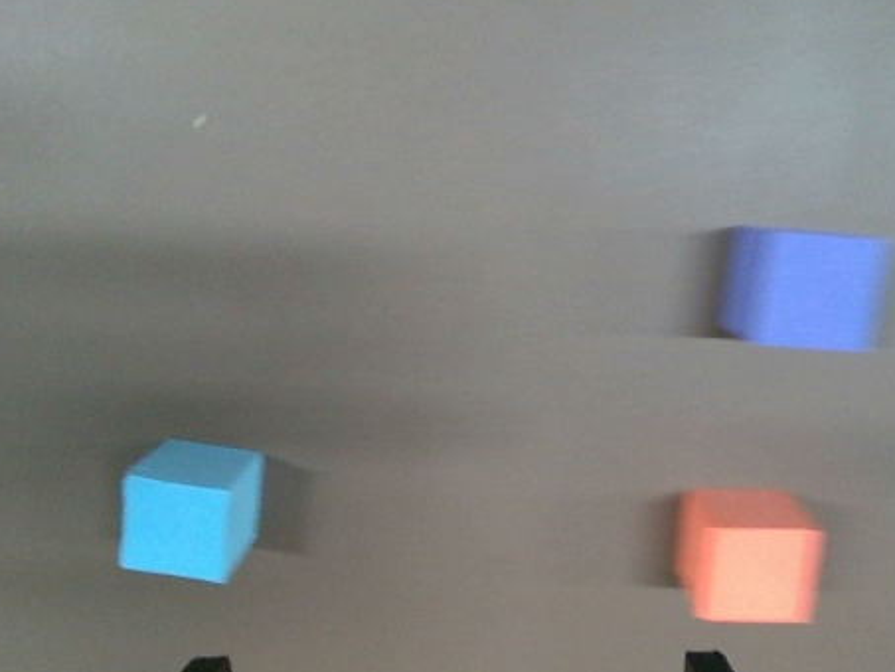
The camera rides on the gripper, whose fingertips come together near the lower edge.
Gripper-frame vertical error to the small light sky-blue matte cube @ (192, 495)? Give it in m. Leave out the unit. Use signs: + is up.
-0.032

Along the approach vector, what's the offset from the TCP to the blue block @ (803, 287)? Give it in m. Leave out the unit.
0.240

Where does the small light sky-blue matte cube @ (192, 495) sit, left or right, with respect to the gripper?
left

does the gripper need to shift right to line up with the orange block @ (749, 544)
Yes.

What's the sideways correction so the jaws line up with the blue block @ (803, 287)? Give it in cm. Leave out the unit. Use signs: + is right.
+16.4

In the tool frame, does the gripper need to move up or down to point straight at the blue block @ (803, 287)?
up

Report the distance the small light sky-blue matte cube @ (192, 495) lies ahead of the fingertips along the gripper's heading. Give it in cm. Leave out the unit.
26.8

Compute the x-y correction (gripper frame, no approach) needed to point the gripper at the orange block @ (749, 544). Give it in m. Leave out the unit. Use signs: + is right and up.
[+0.150, -0.061]

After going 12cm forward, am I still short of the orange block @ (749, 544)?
Yes.

